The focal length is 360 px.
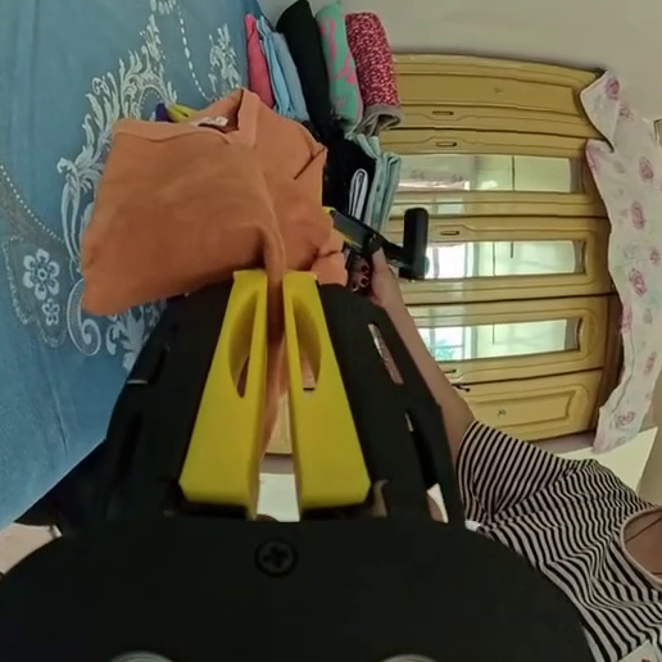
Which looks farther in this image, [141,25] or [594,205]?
[594,205]

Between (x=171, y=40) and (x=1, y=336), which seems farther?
(x=171, y=40)

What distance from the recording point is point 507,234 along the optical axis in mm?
1647

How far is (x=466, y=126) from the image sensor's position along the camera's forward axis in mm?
1464

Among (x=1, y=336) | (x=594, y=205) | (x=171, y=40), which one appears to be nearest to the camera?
(x=1, y=336)

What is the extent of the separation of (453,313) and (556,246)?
2.216 ft

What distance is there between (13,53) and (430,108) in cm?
168.1

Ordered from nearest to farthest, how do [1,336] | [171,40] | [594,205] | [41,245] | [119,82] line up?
[1,336], [41,245], [119,82], [171,40], [594,205]

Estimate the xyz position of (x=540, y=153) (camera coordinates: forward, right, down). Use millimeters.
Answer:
(1512, 1079, -836)

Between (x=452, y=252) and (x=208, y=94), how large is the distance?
54.49 inches

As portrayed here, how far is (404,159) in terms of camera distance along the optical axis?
1.56 metres

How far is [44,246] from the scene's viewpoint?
0.23 m

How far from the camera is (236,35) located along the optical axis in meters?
0.77

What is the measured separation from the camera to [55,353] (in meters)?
0.24

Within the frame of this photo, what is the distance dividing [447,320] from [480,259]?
341 mm

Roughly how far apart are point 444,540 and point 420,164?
1.77m

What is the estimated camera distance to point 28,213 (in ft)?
0.67

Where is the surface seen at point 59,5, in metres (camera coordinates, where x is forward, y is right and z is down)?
(0.174, -0.237, -0.292)

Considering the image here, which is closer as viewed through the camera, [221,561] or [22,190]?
[221,561]

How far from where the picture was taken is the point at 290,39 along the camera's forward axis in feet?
2.96

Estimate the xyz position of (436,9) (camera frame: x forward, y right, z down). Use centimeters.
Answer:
(103.9, 47.5, -122.9)

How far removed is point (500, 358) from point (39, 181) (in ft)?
6.62

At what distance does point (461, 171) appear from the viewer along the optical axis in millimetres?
1585
